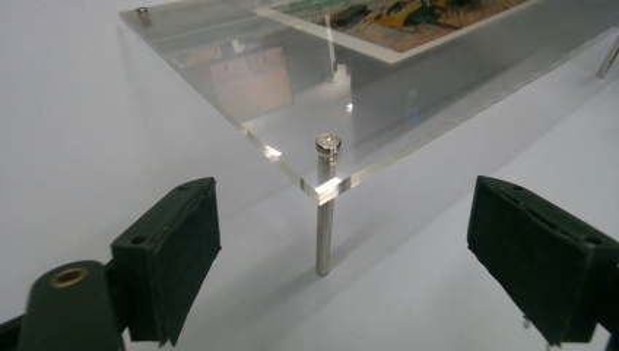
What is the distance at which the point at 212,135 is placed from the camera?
0.182 m

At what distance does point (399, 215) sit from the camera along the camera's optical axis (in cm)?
16.2

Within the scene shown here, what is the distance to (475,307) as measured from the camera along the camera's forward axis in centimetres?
13.7

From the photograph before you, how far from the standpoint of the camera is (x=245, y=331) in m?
0.123

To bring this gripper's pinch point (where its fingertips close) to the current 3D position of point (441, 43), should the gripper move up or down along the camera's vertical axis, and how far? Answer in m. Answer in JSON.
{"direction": "up", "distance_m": 0.076}

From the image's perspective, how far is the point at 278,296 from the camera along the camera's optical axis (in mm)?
132

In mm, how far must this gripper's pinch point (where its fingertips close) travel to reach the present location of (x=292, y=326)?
58

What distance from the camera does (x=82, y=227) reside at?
0.463ft

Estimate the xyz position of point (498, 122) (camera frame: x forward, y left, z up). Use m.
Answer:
(0.216, -0.131, 0.036)

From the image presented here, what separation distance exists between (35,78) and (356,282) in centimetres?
22.6

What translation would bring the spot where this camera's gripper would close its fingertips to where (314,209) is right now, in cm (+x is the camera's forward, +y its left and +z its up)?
(4.7, 0.7, -1.1)

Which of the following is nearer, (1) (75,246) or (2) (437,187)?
(1) (75,246)

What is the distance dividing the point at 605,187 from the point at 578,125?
0.188ft

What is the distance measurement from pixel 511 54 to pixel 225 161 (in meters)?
0.155

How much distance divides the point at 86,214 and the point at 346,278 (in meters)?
0.123

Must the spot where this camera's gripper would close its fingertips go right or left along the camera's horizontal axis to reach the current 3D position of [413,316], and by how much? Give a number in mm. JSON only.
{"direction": "right", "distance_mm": 34}

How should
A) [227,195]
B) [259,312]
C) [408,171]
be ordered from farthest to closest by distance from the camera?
1. [408,171]
2. [227,195]
3. [259,312]

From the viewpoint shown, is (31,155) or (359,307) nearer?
(359,307)

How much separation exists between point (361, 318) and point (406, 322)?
1.9 centimetres

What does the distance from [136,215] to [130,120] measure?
6.5 cm

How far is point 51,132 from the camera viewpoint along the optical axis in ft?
0.562

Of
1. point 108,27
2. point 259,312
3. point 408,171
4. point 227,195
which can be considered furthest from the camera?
point 108,27

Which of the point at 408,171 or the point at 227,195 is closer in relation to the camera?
the point at 227,195

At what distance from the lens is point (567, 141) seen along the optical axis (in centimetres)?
21.1

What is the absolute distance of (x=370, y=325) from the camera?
0.423 feet

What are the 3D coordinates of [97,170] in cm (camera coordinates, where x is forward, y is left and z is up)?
(16.0, 10.8, 0.2)

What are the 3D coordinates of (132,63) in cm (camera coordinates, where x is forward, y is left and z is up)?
(21.3, 12.0, 7.6)
